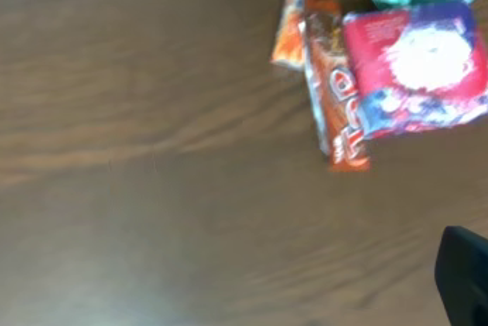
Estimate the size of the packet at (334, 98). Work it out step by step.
Physical size ≈ 17.5 cm
Endpoints: (314, 0), (350, 170)
Apparent size = sqrt((350 - 314)^2 + (170 - 0)^2) = 174 px
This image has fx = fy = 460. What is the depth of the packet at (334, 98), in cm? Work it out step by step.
Depth = focal length * physical size / apparent size = 460 * 17.5 / 174 = 46.3 cm
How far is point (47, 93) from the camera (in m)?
0.492
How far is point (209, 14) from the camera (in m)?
0.511
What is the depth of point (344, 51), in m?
0.451
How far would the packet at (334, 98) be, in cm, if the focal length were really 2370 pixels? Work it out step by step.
Depth = focal length * physical size / apparent size = 2370 * 17.5 / 174 = 238.4 cm
